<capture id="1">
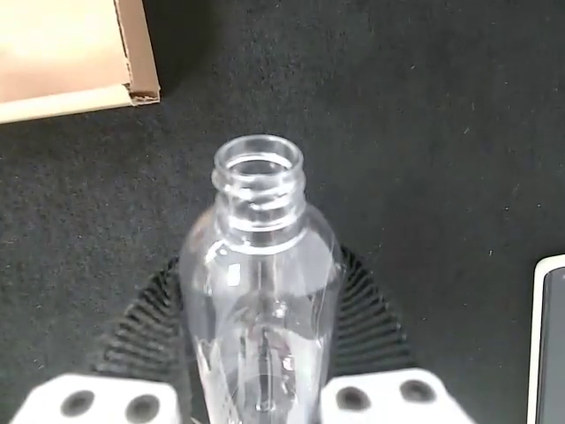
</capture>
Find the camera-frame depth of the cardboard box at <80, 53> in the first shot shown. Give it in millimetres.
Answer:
186 mm
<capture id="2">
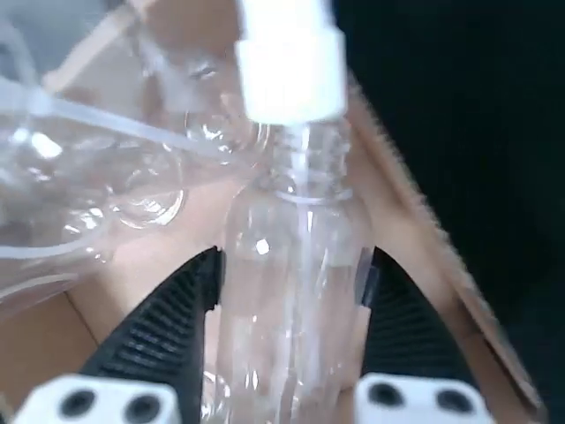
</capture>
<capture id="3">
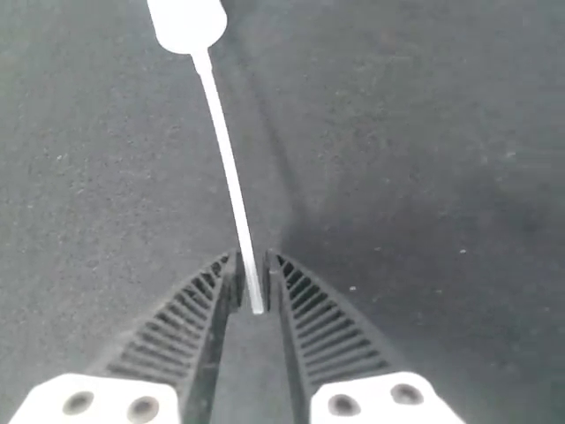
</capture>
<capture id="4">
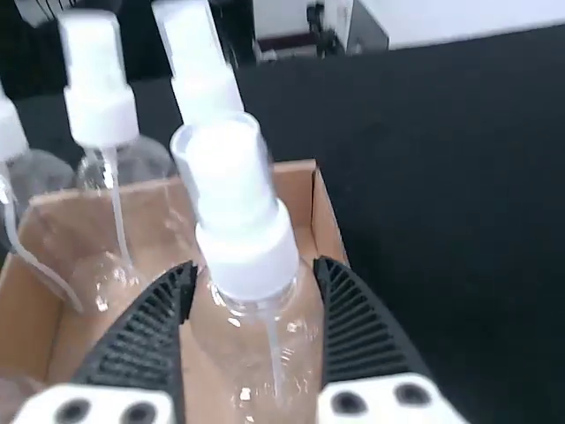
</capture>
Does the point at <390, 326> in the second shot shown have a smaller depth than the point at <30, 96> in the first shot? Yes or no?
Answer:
yes
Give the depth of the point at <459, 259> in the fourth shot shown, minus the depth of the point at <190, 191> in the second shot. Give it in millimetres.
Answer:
75 mm
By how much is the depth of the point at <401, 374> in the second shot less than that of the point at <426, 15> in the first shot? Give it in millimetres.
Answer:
108 mm
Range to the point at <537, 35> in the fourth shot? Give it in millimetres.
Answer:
373 mm
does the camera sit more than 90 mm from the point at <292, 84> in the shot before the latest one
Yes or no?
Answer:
yes
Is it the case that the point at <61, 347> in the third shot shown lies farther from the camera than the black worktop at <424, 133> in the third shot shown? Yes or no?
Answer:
yes
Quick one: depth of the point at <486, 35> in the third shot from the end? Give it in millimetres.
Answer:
135 mm
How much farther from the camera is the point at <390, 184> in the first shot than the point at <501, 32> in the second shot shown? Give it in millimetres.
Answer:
80 mm
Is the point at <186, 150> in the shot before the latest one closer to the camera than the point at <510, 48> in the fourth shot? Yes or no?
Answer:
yes
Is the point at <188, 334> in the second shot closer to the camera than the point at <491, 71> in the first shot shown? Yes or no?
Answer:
yes
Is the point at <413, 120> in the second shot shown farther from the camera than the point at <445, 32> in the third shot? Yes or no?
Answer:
yes
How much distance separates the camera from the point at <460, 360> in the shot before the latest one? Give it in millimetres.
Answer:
114 mm
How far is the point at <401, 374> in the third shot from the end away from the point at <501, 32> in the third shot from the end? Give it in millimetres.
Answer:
116 mm
